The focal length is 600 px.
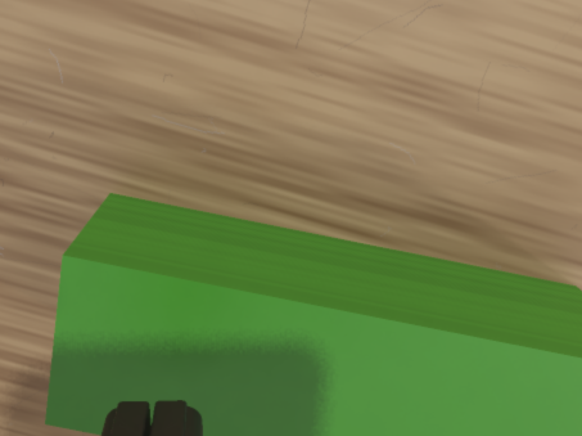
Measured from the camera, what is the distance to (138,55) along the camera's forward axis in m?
0.14

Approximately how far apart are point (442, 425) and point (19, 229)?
117mm

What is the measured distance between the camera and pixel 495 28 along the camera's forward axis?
14.7 cm

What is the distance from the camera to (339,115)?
15.1cm

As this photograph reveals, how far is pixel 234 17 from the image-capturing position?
0.14m

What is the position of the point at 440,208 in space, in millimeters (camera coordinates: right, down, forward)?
(38, -2, 161)

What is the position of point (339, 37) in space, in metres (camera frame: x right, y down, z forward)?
(0.011, -0.043, 0.145)

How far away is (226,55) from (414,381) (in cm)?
8.6

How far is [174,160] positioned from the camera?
15.3cm

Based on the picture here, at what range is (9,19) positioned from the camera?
13.9 centimetres

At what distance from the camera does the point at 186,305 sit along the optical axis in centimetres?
12.1

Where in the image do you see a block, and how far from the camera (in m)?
[353,360], 0.127 m

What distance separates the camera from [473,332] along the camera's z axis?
0.13m
